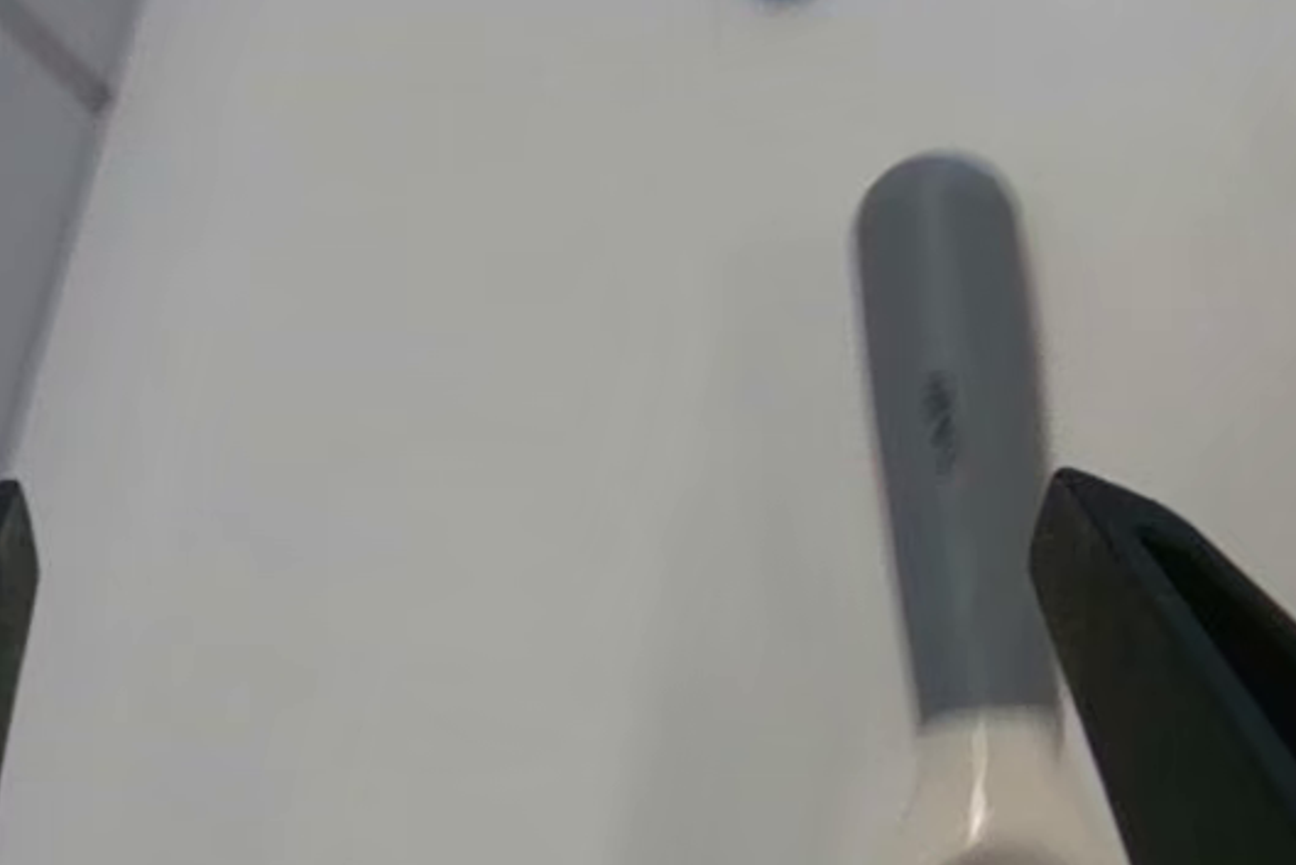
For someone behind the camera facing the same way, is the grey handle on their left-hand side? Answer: no
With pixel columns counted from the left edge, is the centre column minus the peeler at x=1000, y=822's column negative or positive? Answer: negative
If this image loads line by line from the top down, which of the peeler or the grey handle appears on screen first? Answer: the grey handle
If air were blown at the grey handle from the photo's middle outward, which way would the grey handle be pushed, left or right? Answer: right
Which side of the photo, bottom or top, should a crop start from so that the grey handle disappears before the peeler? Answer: top
